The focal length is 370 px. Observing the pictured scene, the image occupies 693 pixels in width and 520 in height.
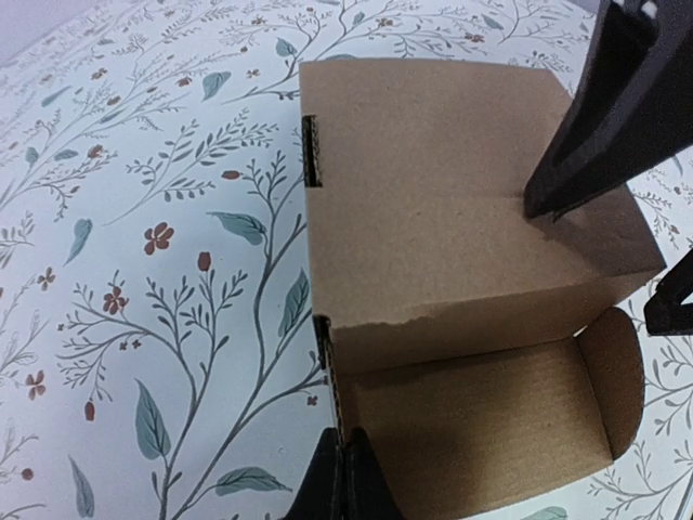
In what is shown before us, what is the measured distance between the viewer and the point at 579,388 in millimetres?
118

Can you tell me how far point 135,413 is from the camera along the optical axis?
12.0 cm

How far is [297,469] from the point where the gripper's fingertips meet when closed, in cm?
3.5

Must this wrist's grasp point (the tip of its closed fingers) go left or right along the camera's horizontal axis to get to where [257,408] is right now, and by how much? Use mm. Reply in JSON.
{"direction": "left", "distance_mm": 32}

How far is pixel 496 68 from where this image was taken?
0.419 feet

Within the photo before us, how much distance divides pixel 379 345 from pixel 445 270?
27 millimetres

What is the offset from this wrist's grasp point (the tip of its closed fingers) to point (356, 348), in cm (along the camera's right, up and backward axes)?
(0.3, 2.8, -0.2)

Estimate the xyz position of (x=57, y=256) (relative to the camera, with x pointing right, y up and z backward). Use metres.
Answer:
(-0.149, -0.001, -0.153)

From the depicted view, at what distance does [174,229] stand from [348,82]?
4.05 inches

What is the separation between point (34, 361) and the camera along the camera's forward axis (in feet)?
0.412

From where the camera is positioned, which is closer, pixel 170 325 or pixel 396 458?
pixel 396 458

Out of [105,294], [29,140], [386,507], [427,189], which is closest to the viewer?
[386,507]

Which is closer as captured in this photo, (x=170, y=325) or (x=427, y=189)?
(x=427, y=189)

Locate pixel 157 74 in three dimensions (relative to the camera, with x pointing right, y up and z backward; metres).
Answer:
(-0.138, 0.134, -0.229)

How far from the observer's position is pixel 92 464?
10.7cm

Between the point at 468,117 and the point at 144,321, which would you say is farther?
the point at 144,321

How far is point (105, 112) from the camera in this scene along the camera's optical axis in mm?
209

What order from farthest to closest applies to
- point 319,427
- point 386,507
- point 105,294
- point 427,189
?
point 105,294 → point 319,427 → point 427,189 → point 386,507

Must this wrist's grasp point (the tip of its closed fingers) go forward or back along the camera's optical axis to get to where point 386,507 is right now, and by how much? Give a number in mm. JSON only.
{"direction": "back", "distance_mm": 34}

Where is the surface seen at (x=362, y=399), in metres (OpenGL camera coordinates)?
(0.006, -0.050, -0.120)

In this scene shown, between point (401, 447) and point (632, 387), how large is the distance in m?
0.085

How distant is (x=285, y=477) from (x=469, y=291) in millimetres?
90

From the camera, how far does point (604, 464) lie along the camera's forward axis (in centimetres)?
10.2

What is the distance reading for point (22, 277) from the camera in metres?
0.146

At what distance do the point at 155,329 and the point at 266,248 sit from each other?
0.195 ft

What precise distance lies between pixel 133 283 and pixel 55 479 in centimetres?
9.7

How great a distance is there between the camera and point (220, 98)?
21.0 centimetres
